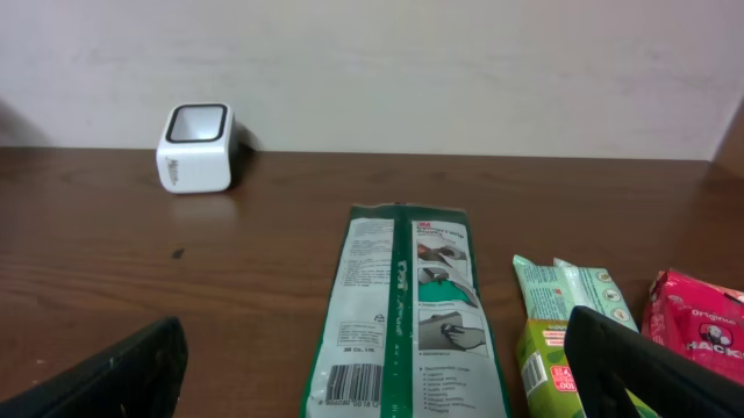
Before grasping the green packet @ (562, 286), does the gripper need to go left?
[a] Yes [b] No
b

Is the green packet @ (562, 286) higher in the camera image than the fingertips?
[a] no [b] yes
b

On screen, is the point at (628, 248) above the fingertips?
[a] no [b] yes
b

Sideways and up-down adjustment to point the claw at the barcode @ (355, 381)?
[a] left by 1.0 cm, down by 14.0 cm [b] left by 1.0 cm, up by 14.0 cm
a

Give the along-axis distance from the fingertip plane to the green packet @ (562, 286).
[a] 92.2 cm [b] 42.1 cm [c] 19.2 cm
c

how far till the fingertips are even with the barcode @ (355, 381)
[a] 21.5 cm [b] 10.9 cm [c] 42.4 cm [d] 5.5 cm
b

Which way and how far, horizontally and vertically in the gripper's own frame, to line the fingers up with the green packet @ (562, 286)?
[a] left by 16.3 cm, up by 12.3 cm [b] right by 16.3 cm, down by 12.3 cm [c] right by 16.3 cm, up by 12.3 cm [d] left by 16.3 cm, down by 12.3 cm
b

